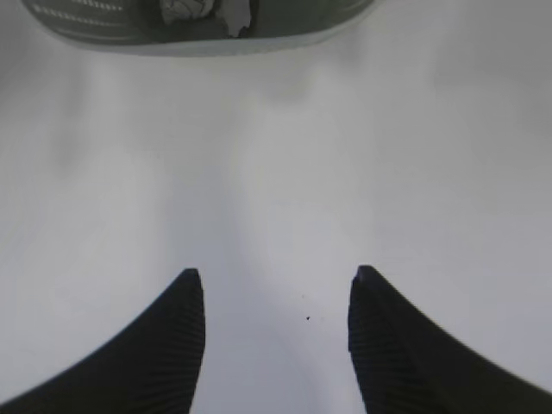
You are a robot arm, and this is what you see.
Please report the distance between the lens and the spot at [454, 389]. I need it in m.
The z-distance from the camera to the spot at [454, 389] is 0.064 metres.

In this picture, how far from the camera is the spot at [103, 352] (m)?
Measured from the camera, the spot at [103, 352] is 0.077 metres away.

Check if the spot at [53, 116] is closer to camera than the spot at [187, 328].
no

